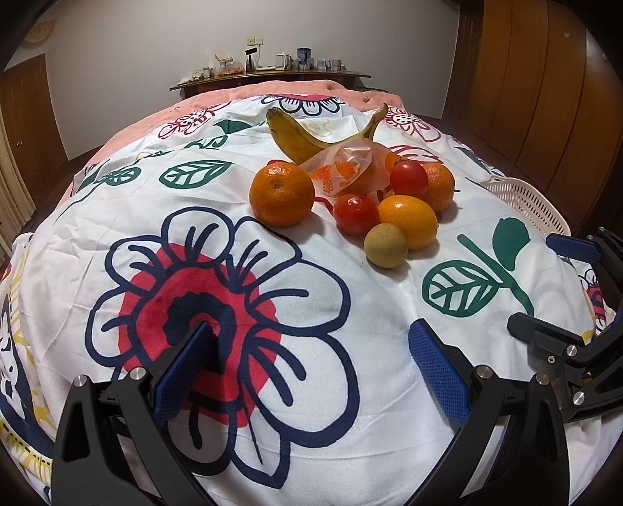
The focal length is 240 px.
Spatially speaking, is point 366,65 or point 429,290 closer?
point 429,290

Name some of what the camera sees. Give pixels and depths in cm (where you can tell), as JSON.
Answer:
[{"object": "clear plastic bag", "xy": [343, 169]}, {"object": "small green-brown fruit", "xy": [386, 246], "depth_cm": 13.3}, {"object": "wooden shelf", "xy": [269, 78]}, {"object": "yellow-orange fruit", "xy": [409, 221], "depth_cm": 14.4}, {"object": "lone orange", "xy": [281, 194], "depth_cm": 13.1}, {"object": "banana", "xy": [308, 140], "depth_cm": 20.5}]

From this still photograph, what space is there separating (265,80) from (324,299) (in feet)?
8.395

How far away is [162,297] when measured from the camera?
0.337 feet

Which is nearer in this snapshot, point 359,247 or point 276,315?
point 276,315

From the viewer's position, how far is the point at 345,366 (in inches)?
3.49

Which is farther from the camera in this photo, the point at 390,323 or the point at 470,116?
the point at 470,116

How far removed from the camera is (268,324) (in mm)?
104

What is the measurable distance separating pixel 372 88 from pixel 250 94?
238.1 centimetres

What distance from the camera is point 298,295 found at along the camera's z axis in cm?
11.1

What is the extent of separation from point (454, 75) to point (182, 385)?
12.591ft

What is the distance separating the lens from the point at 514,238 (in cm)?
13.5

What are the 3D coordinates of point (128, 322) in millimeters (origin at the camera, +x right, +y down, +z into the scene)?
(-88, 33, 89)

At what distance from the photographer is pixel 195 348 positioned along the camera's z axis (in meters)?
0.086

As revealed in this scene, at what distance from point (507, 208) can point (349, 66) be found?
2.984 meters

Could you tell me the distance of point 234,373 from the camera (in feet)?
0.298

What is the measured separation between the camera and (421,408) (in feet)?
0.248

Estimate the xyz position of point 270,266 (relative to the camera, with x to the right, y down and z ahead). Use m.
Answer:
(-0.020, 0.006, 0.122)
